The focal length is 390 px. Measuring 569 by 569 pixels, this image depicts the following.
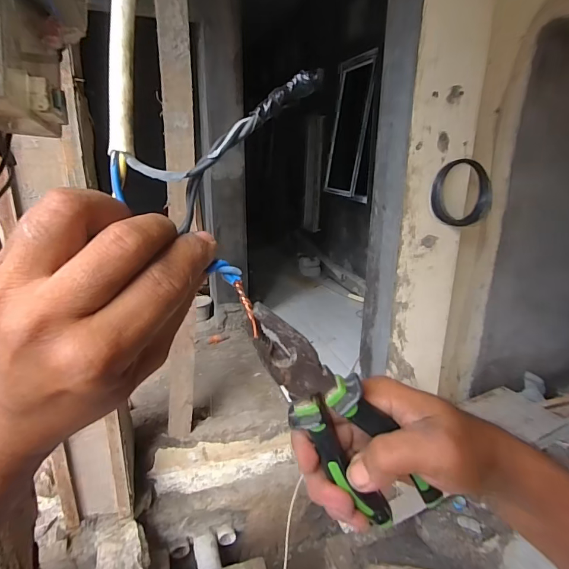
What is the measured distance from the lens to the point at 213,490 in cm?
203.2

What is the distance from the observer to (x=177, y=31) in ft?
4.83

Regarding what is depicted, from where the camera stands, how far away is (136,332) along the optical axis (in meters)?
0.16

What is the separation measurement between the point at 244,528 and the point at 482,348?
167.1cm

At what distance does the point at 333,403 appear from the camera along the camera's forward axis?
222mm

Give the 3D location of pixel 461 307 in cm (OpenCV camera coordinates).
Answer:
(100.1, 12.8, 220.3)

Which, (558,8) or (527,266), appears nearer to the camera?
(558,8)

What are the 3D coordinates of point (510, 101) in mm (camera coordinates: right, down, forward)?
(1086, -878, 1874)

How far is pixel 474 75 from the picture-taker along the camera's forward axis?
5.376ft

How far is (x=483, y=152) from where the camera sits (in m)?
1.87

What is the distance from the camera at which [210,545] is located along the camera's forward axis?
1919 mm

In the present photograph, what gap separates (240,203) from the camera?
9.337 feet

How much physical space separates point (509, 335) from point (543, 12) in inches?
67.50

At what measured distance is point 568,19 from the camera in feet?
6.06

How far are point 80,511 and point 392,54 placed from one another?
2416mm

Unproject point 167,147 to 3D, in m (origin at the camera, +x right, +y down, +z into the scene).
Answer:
(-0.476, -0.558, 1.604)

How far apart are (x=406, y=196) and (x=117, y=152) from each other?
5.559ft

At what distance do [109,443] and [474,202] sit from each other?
1931 millimetres

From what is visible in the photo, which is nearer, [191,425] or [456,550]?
[456,550]

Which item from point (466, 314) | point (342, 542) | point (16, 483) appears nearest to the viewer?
point (16, 483)

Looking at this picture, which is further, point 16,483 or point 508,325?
point 508,325

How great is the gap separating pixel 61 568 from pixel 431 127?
2559 mm

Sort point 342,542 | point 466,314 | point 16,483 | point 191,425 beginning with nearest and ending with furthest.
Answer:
point 16,483, point 342,542, point 191,425, point 466,314
